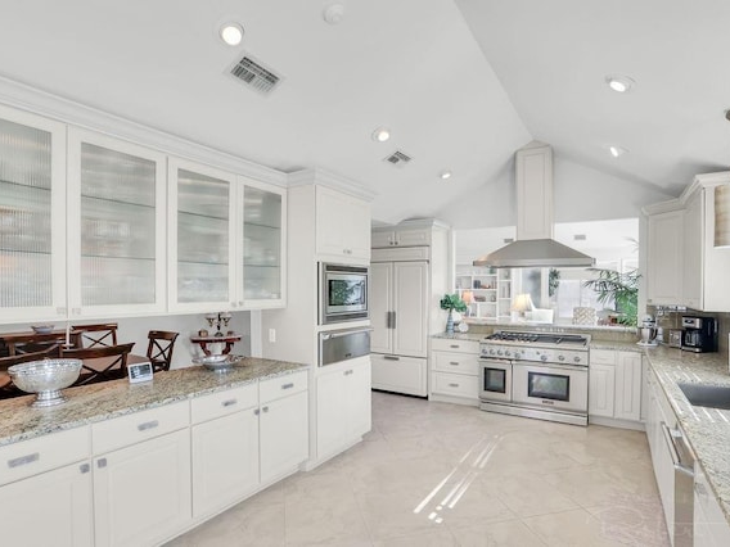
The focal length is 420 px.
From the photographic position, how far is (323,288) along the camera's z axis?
136 inches

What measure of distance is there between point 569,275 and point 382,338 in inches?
219

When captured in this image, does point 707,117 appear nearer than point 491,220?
Yes

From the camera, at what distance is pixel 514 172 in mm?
5408

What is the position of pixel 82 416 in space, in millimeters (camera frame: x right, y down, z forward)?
(-1345, 683, 1981)

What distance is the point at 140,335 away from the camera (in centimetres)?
528

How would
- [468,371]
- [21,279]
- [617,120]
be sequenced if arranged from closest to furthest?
[21,279]
[617,120]
[468,371]

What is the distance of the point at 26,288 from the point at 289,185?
198 cm

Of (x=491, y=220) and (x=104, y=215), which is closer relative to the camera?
(x=104, y=215)

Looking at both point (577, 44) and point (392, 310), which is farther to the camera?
point (392, 310)

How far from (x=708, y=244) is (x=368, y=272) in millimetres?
2727

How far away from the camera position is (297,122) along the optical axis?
298 centimetres

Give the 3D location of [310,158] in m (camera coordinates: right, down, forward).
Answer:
(-0.44, -0.94, 3.39)

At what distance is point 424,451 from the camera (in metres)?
3.75

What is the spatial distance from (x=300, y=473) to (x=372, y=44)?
10.3 ft

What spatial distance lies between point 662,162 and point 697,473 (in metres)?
2.99

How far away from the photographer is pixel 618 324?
18.0ft

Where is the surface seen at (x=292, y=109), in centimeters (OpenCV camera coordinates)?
(-50, -112, 285)

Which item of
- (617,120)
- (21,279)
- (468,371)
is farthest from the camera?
(468,371)

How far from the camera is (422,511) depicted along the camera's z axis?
276 centimetres

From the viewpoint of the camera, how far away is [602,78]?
2657 mm

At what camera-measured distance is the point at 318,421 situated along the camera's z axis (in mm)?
3407

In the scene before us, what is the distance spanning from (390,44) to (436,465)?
125 inches
